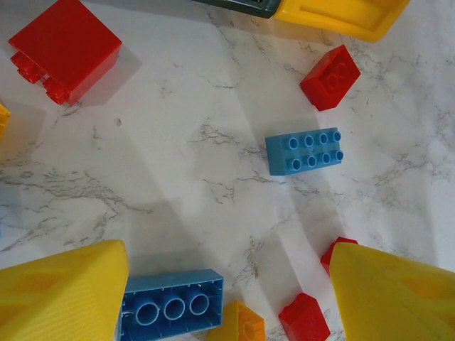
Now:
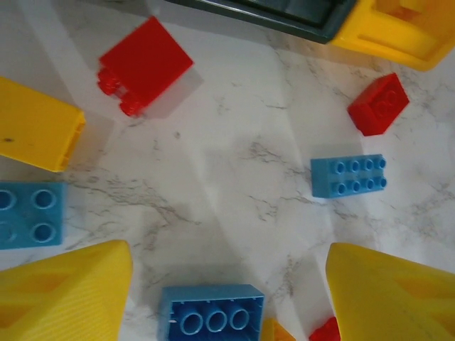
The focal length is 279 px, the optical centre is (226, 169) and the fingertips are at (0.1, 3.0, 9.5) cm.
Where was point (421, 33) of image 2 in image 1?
[363, 2]
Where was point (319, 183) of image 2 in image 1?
[274, 161]
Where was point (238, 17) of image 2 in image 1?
out of view
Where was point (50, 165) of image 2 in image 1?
out of view
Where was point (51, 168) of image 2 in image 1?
out of view
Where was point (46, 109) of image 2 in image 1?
out of view
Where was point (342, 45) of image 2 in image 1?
[286, 19]
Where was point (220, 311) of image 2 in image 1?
[178, 298]
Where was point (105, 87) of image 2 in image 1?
[24, 73]
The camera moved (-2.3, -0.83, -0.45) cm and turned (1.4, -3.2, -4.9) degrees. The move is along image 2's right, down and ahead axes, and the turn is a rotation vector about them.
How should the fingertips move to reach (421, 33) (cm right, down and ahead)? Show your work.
In image 1: (363, 2)
Lens distortion: small
With the camera's turn undone = (363, 2) rotated by (-1.4, 3.2, 4.9) degrees = (395, 19)
Parallax in x = 395 - 421 = -26 px
Pixels from centre = 395 - 226 = 169 px
Depth = (focal length * move right - pixels from centre * move ahead) / parallax = (279 * (-2.3) - 169 * (-0.45)) / (-26) = (-641.7 - (-76.05)) / (-26) = -565.65 / (-26) = 21.8 cm
Right of the camera ≈ 15.4 cm
Down from the camera ≈ -10.7 cm
From the fingertips = (right, down, depth) - fingertips = (15.4, -10.7, 21.8) - (0.1, 3.0, 9.5) = (15.3, -13.7, 12.3) cm
Between the fingers? no
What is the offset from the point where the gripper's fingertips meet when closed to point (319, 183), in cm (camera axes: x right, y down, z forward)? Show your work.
In image 1: (274, 161)
Lens distortion: small
With the camera's turn undone = (274, 161) rotated by (-1.4, 3.2, 4.9) degrees = (290, 173)
Parallax in x = 290 - 319 = -29 px
Pixels from centre = 290 - 226 = 64 px
Depth = (focal length * move right - pixels from centre * move ahead) / parallax = (279 * (-2.3) - 64 * (-0.45)) / (-29) = (-641.7 - (-28.8)) / (-29) = -612.9 / (-29) = 21.1 cm
Right of the camera = (x - centre x) * depth / focal length = (319 - 226) * 21.1 / 279 = 7.0 cm
Down from the camera = (y - centre y) * depth / focal length = (183 - 169) * 21.1 / 279 = 1.1 cm
From the fingertips = (right, down, depth) - fingertips = (7.0, 1.1, 21.1) - (0.1, 3.0, 9.5) = (6.9, -1.9, 11.6) cm
Between the fingers? no
